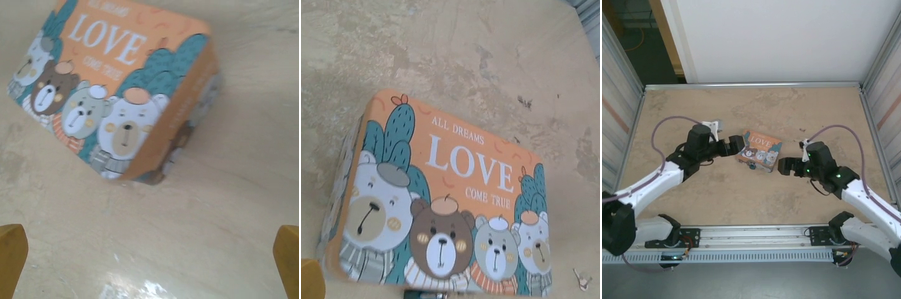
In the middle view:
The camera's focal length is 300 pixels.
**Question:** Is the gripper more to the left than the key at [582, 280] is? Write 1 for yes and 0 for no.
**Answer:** 1

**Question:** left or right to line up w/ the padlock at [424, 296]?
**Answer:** Left for the padlock at [424, 296].

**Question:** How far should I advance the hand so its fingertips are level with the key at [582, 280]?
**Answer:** Around 8 in forward.

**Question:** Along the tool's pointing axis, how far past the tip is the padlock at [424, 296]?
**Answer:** 3 in forward.

